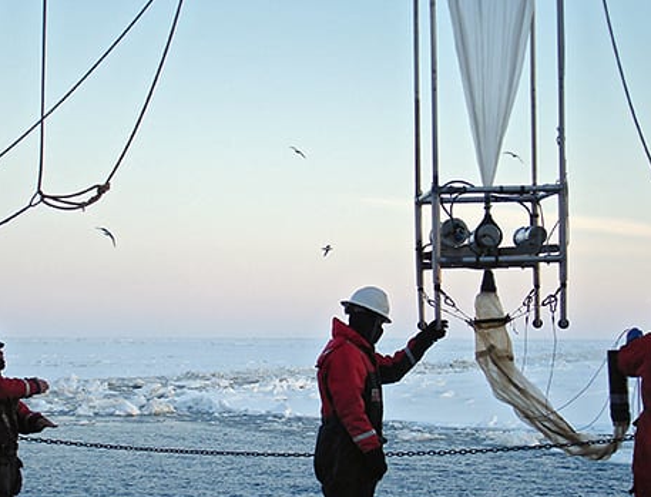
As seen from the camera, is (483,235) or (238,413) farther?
(238,413)

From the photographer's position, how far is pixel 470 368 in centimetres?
4242

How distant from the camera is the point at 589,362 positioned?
4826 centimetres

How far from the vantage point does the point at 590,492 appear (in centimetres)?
1235

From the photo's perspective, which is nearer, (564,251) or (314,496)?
(564,251)

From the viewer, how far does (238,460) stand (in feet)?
48.7

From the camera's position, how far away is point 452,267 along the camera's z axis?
16.2 ft

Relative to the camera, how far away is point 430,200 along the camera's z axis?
16.1 feet

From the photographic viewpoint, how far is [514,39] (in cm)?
506

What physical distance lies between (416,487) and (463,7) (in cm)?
847

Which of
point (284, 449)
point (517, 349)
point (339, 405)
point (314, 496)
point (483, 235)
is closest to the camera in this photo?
point (339, 405)

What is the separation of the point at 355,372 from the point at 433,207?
1.04 m

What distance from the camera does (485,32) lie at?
508cm

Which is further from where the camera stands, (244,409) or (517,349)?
(517,349)

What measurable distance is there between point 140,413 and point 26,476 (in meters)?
9.20

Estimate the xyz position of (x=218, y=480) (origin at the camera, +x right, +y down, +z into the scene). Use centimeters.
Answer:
(-139, 303, 1317)

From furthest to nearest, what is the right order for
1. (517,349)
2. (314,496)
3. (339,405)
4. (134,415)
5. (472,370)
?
(517,349) > (472,370) > (134,415) > (314,496) > (339,405)

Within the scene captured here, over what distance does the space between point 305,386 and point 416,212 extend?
28.3 m

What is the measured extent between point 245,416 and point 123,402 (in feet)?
11.4

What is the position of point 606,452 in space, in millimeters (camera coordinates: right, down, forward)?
(1346, 978, 4906)

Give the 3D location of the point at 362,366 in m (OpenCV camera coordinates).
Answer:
(0.15, 0.49, 4.23)

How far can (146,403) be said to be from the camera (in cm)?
2440

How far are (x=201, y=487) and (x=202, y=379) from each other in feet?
87.1
